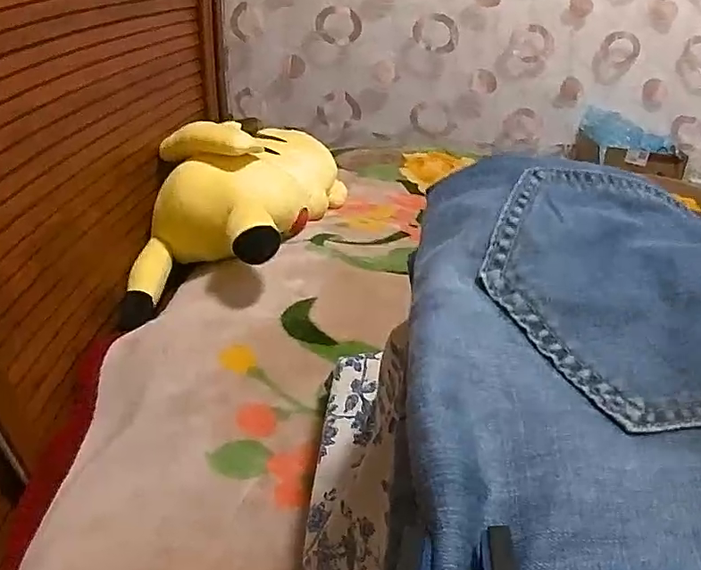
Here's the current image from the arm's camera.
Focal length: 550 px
### How far are the surface at (142, 238) and the surface at (4, 543) from each other?
A) 45.6 centimetres
B) 66.1 centimetres
C) 95.8 centimetres
D) 31.5 centimetres
A

### Depth to the surface at (507, 81), please.
A) 330.9 centimetres
B) 48.6 centimetres
C) 92.1 centimetres
D) 174.6 centimetres
D

### camera distance: the surface at (651, 498) less than the surface at (73, 549)?
A) Yes
B) No
A

### Give the depth of the surface at (497, 231) relative to the camera.
A) 13.0 centimetres
B) 20.8 centimetres
B

### How much more depth does the surface at (142, 238) have than the surface at (4, 543)?
A) 10.1 centimetres
B) 5.7 centimetres
C) 32.0 centimetres
D) 18.0 centimetres
C

### Is the surface at (76, 245) nearer than 30 centimetres to the camera or not?
A) Yes
B) No
B

### dist the surface at (76, 245) to the surface at (507, 81)?
A) 108.6 centimetres
B) 153.9 centimetres
B

